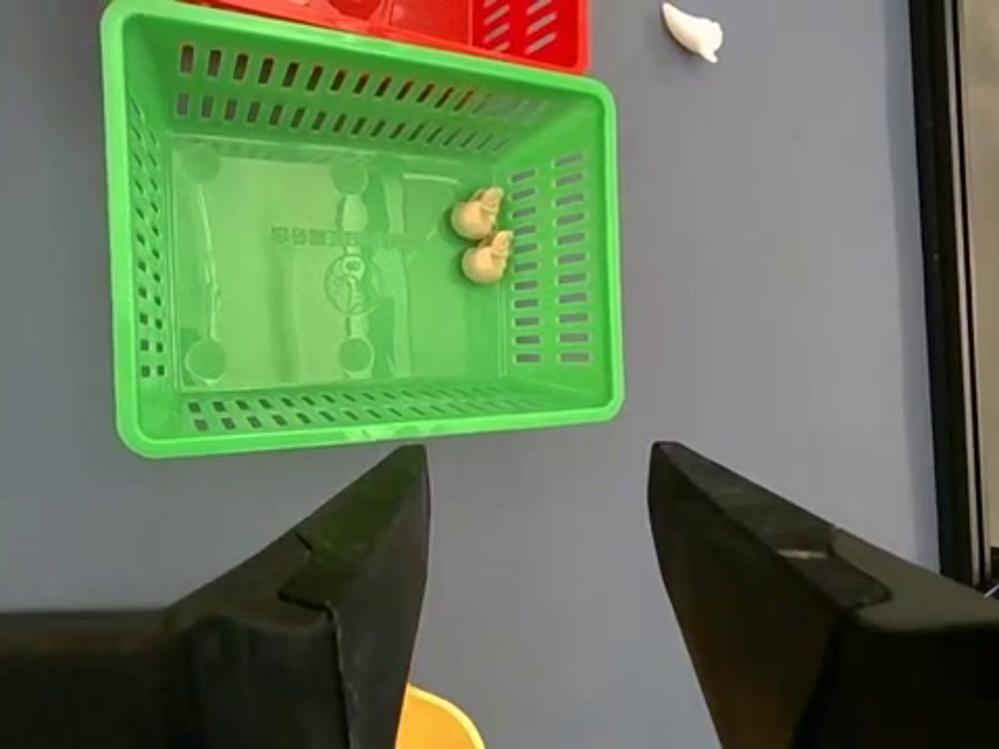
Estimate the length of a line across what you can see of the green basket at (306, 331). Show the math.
Actual size ≈ 15.1 cm
Edges: (111, 229), (616, 211)
Apparent size = √((616 − 111)² + (229 − 211)²) = 505 px
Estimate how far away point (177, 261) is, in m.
0.217
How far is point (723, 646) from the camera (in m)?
0.082
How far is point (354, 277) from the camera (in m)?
0.243
